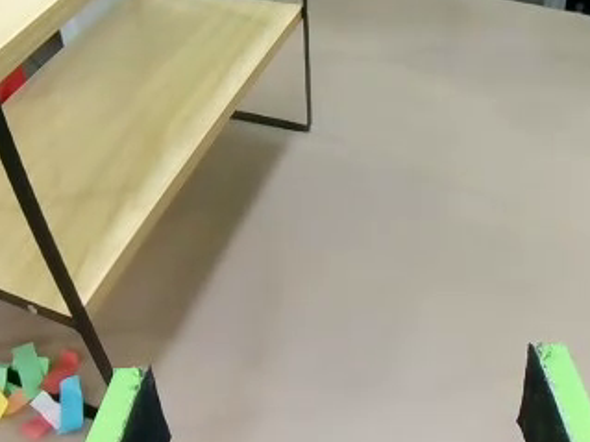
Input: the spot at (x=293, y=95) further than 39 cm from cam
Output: Yes
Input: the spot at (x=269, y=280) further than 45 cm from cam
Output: Yes
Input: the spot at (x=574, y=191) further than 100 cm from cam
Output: No
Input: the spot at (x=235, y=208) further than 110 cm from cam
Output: No
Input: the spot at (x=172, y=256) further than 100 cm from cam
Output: No
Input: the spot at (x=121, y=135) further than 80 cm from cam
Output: No
